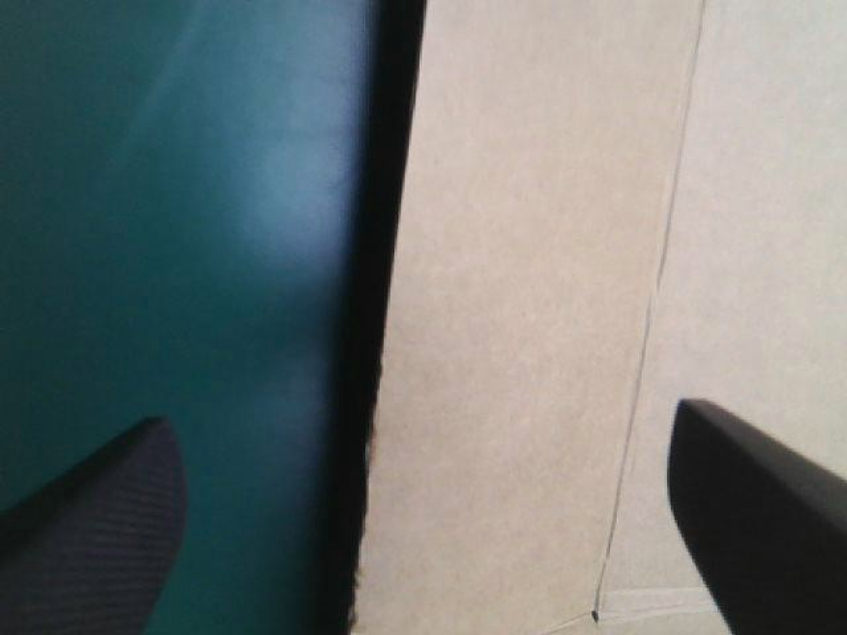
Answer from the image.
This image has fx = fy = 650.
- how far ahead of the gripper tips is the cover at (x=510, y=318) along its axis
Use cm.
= 9.0
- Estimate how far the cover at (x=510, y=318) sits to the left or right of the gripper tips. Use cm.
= right 2.8
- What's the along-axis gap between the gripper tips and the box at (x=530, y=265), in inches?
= 3.8
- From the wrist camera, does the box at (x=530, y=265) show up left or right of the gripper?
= right
